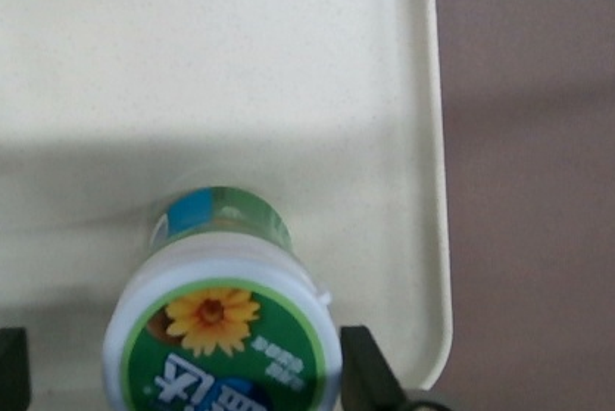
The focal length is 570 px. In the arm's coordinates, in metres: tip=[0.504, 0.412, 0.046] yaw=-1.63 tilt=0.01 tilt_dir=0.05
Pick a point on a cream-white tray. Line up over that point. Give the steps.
Cream-white tray: pixel (187, 6)
Going straight down, the gripper lands at: (188, 335)
Gap right in the image ~ -0.002 m
Gap up in the image ~ 0.094 m
Image right, in the arm's axes = (cos(yaw), sin(yaw)) = (cos(-1.63), sin(-1.63)) = (-0.059, -0.998)
Image up, in the arm's axes = (-sin(yaw), cos(yaw)) = (0.998, -0.059)
Move = gap right * image right + gap up * image up = -0.002 * (-0.059, -0.998) + 0.094 * (0.998, -0.059) = (0.094, -0.004) m
Goal = tip + move = (0.504, 0.412) + (0.094, -0.004) = (0.598, 0.408) m
Length of the move = sqrt(0.094**2 + (-0.004)**2) = 0.094 m
Lined up before moving (within 0.02 m)? 0.094 >= 0.02, so no
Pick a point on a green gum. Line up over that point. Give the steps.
Green gum: pixel (221, 367)
Going straight down, the gripper lands at: (188, 335)
Gap right in the image ~ 0.010 m
Gap up in the image ~ 0.007 m, ignoring height (the point only appears below the landing spot because of the viewpoint)
Image right, in the arm's axes = (cos(yaw), sin(yaw)) = (cos(-1.63), sin(-1.63)) = (-0.059, -0.998)
Image up, in the arm's axes = (-sin(yaw), cos(yaw)) = (0.998, -0.059)
Move = gap right * image right + gap up * image up = 0.010 * (-0.059, -0.998) + 0.007 * (0.998, -0.059) = (0.006, -0.010) m
Goal = tip + move = (0.504, 0.412) + (0.006, -0.010) = (0.510, 0.402) m
Length of the move = sqrt(0.006**2 + (-0.010)**2) = 0.012 m
Lined up before moving (within 0.02 m)? 0.012 < 0.02, so yes
